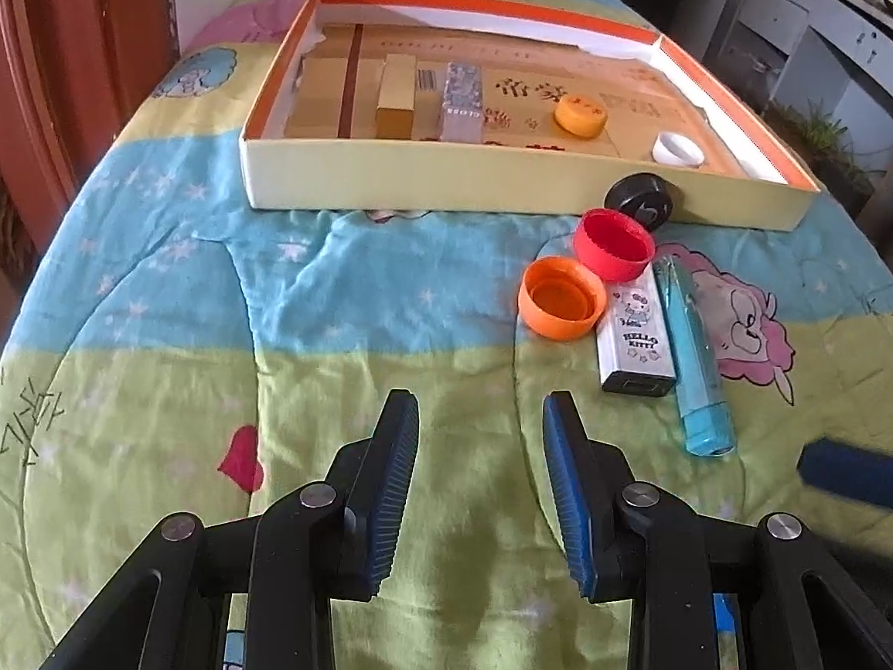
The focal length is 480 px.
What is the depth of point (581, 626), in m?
0.10
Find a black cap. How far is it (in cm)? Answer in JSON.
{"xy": [644, 202], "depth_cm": 19.5}
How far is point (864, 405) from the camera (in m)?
0.17
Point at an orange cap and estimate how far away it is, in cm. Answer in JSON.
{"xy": [561, 298], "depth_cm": 16.9}
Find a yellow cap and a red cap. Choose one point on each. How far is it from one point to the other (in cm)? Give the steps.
Yellow cap: at (579, 115), depth ≈ 25.1 cm
Red cap: at (611, 244), depth ≈ 17.9 cm
Gap across the image ≈ 7.8 cm
Depth gap = 25.1 − 17.9 = 7.2 cm
Distance = √(gap across the image² + depth gap²) = √(7.8² + 7.2²) = 10.6 cm
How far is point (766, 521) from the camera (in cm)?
6.6
